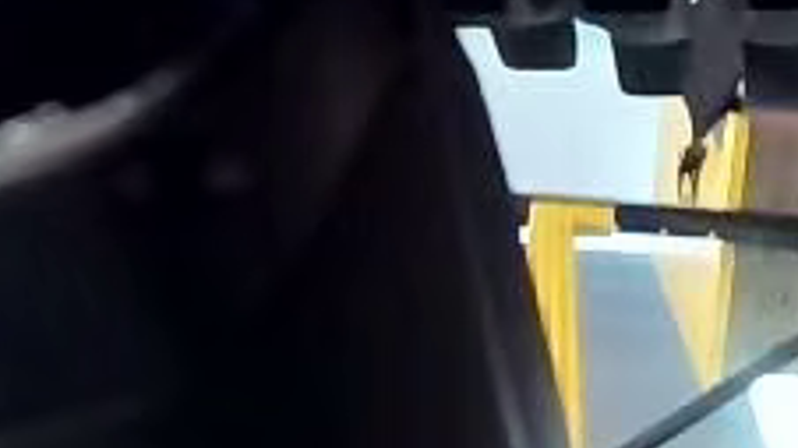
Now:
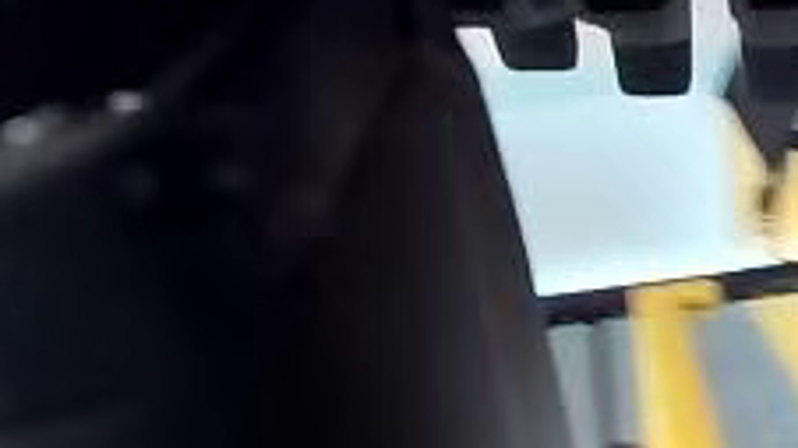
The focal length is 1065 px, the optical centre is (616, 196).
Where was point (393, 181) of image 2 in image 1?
on the gripper
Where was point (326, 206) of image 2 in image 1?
on the gripper
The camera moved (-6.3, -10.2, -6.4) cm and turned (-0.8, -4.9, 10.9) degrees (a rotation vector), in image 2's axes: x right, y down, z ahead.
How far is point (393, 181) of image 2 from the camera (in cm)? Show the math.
Same point in image 1: it moves with the camera, so can't triangulate
Depth ≈ 5.8 cm
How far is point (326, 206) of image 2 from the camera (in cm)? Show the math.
Same point in image 1: it moves with the camera, so can't triangulate
Depth ≈ 5.2 cm
